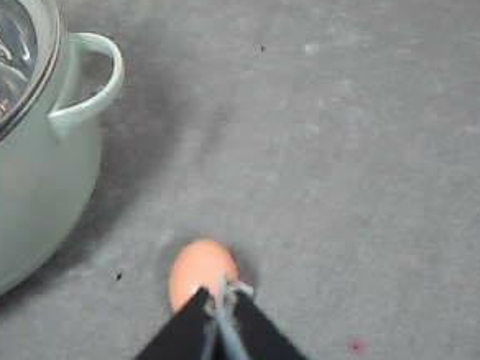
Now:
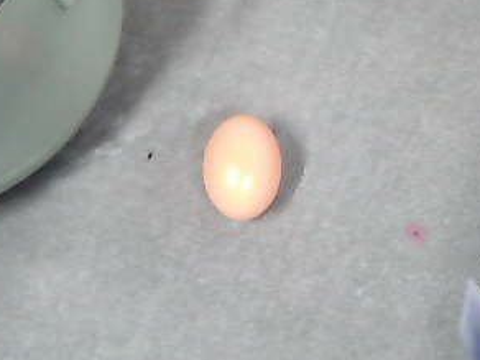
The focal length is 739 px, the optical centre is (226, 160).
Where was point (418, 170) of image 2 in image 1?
[356, 292]
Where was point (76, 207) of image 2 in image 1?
[49, 323]
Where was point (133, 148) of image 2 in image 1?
[104, 270]
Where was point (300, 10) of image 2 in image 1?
[253, 157]
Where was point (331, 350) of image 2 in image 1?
out of view
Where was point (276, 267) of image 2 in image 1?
out of view
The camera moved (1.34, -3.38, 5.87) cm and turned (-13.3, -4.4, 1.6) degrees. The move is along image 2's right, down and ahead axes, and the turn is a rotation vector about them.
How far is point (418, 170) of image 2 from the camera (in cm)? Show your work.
Same point in image 1: (356, 292)
Lens distortion: small
Without the rotation = (356, 292) rotated by (13.3, 4.4, -1.6) degrees = (415, 115)
Disparity in y = 115 - 170 = -55 px
Pixels from centre = 115 - 160 = -45 px
Depth = (focal length · move down - pixels from centre · move ahead) / disparity = (739 · (-3.38) - (-45) · 5.87) / (-55) = (-2497.82 - (-264.15)) / (-55) = -2233.67 / (-55) = 40.6 cm
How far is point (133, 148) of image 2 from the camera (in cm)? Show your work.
Same point in image 1: (104, 270)
Lens distortion: small
Without the rotation = (104, 270) rotated by (13.3, 4.4, -1.6) degrees = (163, 100)
Disparity in y = 100 - 148 = -48 px
Pixels from centre = 100 - 160 = -60 px
Depth = (focal length · move down - pixels from centre · move ahead) / disparity = (739 · (-3.38) - (-60) · 5.87) / (-48) = (-2497.82 - (-352.2)) / (-48) = -2145.62 / (-48) = 44.7 cm
